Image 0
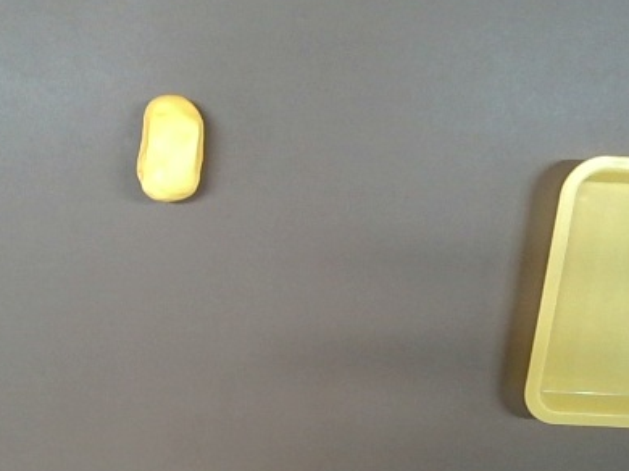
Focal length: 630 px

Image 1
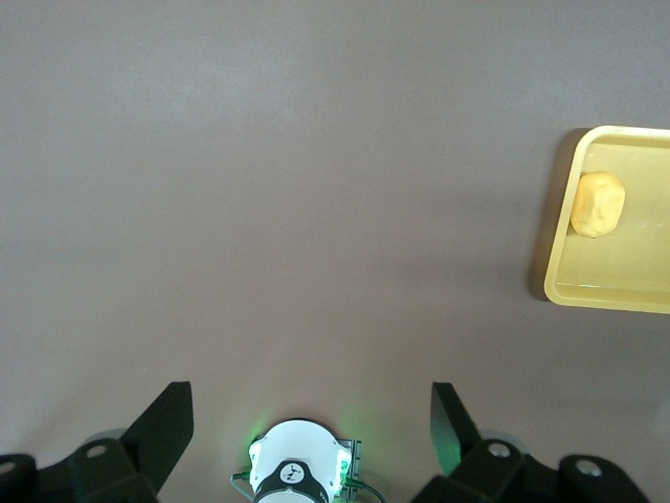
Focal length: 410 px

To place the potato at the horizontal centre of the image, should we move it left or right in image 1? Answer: left
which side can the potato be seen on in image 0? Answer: left
